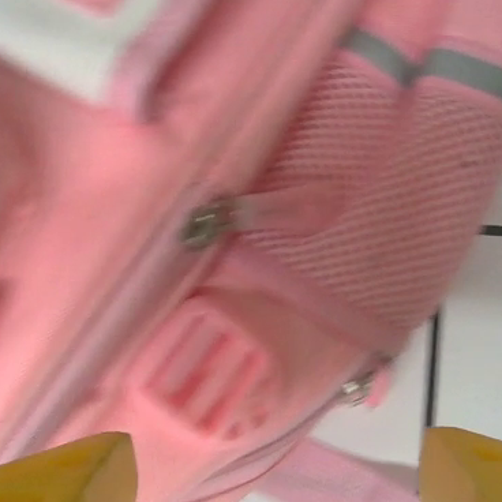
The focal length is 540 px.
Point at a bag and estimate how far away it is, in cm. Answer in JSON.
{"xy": [164, 178], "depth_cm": 14.2}
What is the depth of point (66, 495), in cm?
6.7
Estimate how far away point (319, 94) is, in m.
0.157
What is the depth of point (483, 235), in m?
0.202
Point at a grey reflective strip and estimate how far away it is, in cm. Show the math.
Location: (367, 45)
Edges: (348, 34), (415, 77)
Span in the image = √((415 − 348)² + (77 − 34)²) = 80 px
Real span ≈ 2.5 cm
Distance from the camera = focal length × real span ÷ span in the image = 540 × 2.5 ÷ 80 = 16.9 cm
